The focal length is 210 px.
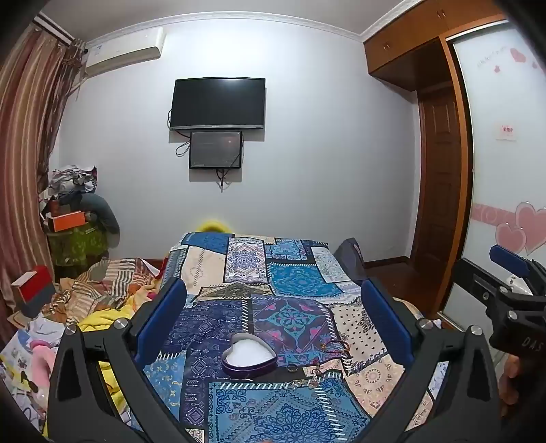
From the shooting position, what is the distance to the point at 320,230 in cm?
181.6

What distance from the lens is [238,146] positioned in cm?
146.1

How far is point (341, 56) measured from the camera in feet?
4.919

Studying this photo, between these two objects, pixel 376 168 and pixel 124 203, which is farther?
pixel 376 168

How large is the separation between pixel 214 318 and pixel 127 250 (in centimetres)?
157.3

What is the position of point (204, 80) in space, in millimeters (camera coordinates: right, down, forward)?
(-537, -1076, 1296)

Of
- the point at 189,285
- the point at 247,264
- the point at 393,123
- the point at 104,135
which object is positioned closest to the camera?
the point at 189,285

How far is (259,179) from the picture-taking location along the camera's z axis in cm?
161.8

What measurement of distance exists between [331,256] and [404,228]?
1.585 metres

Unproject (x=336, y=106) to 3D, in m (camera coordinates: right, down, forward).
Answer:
(0.556, -1.001, 1.603)

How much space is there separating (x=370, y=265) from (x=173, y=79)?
8.457 ft

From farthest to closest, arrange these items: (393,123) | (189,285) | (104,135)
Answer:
(393,123) > (104,135) > (189,285)

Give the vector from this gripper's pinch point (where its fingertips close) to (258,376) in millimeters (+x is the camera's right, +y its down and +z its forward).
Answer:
(-27, 245, 164)

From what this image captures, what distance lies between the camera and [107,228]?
134.5 cm

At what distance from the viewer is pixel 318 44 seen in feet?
4.708

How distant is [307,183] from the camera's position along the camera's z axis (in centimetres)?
170.0

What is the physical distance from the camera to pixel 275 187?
165.6 centimetres

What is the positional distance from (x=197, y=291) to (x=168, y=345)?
0.289 metres

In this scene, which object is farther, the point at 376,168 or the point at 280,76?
the point at 376,168

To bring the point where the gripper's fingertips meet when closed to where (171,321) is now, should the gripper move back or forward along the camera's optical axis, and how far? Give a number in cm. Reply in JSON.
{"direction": "back", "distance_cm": 4.2}

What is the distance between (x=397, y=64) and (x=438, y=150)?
934 millimetres

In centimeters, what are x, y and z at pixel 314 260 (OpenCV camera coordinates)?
(18.2, 18.8, 93.1)

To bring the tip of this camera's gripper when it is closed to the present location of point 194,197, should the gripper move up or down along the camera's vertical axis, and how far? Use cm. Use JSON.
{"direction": "up", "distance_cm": 21.0}

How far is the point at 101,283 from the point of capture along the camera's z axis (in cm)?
76.9

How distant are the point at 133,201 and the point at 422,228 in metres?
2.774

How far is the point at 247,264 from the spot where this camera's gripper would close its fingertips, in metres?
0.745

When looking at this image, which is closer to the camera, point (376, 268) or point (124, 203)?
point (124, 203)
